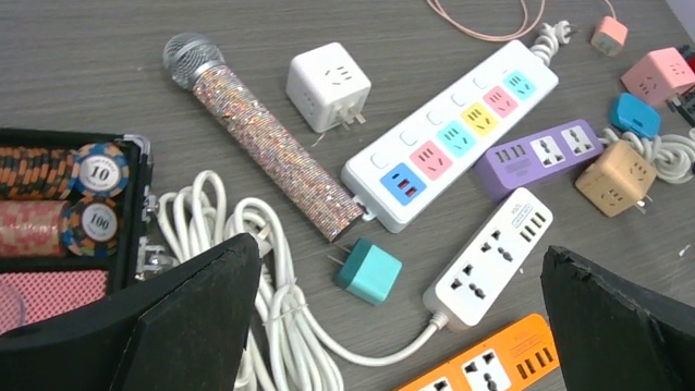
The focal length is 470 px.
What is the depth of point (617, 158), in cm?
50.9
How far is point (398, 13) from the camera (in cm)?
57.5
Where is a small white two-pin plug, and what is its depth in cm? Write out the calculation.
Location: (328, 85)
Opposite edges: (303, 53), (353, 122)
Size in pixels = √((353 - 303)² + (122 - 53)²) = 85 px
Actual size ≈ 7.7 cm
Depth = focal length × actual size / size in pixels = 470 × 7.7 / 85 = 42.6 cm
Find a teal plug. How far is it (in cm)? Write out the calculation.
Location: (370, 270)
Opposite edges: (346, 259), (392, 284)
Size in pixels = √((392 - 346)² + (284 - 259)²) = 52 px
Actual size ≈ 4.4 cm
Depth = focal length × actual size / size in pixels = 470 × 4.4 / 52 = 39.8 cm
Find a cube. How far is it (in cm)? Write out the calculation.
Location: (659, 77)
Opposite edges: (644, 58), (672, 97)
Size in pixels = √((672 - 644)² + (97 - 58)²) = 48 px
Actual size ≈ 6.4 cm
Depth = focal length × actual size / size in pixels = 470 × 6.4 / 48 = 62.7 cm
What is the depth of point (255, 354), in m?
0.338
